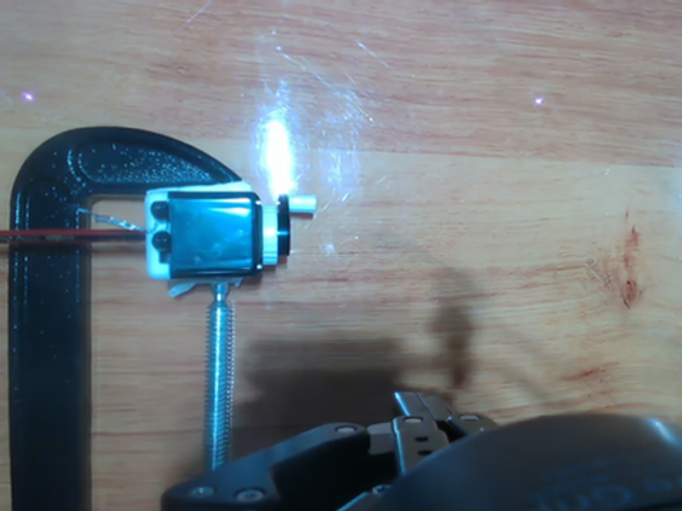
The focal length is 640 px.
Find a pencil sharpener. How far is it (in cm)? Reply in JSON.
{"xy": [218, 234], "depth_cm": 33.0}
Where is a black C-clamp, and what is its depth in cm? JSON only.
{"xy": [91, 164], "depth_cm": 39.2}
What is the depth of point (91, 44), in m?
0.40
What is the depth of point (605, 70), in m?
0.42
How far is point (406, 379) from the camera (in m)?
0.42
